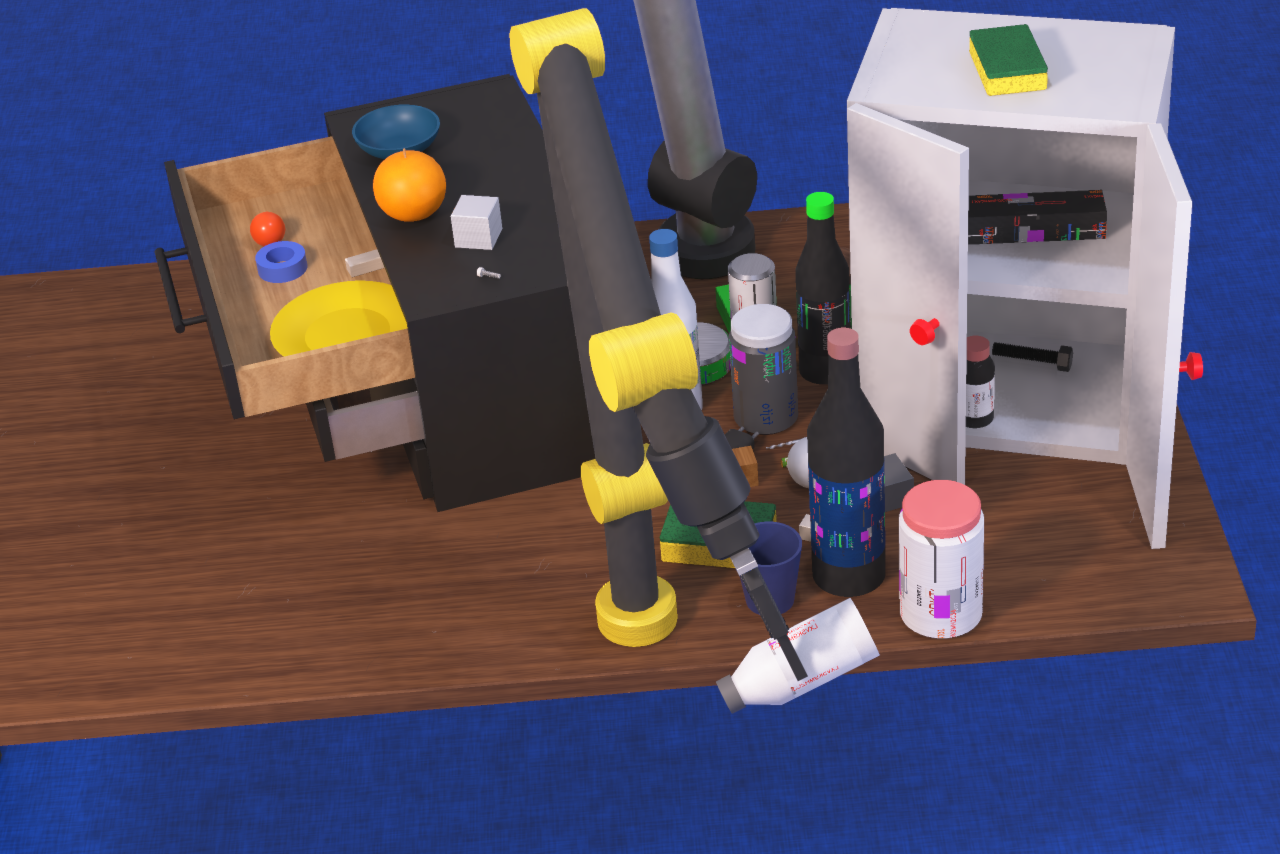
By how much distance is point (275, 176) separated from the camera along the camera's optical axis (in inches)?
113.03

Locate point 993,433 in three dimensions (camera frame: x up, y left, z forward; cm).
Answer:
(-0.7, -38.6, 268.3)

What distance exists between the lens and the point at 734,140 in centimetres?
493.4

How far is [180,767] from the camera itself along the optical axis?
363.7cm

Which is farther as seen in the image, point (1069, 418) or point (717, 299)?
point (717, 299)

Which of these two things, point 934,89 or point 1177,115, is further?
point 1177,115

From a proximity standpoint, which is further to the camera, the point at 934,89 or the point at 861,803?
the point at 861,803

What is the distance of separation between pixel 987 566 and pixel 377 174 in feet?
2.53

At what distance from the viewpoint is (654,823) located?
3481 mm

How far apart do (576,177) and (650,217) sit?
8.840ft

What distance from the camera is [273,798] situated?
357.3cm

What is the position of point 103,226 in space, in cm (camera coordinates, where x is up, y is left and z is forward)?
(39.6, 105.9, 484.7)

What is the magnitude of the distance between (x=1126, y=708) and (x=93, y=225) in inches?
91.91

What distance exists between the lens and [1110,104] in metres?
2.42

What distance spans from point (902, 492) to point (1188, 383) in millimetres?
1726

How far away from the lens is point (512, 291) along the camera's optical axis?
2548mm

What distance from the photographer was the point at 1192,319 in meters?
4.34
